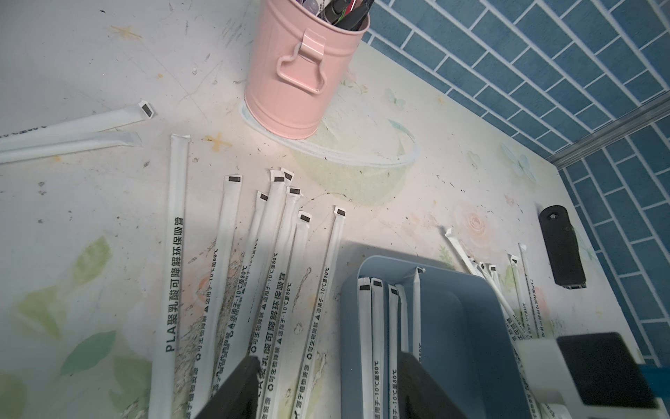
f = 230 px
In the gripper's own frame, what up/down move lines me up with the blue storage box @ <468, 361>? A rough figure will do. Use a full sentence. The gripper's vertical error to the blue storage box @ <468, 361>, expressed in its own frame, is 0.16 m down.
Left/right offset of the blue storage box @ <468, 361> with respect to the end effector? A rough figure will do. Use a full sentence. The off-center distance of the blue storage box @ <468, 361> from the gripper centerline is 0.16 m to the right.
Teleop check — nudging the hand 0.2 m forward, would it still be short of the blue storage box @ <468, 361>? no
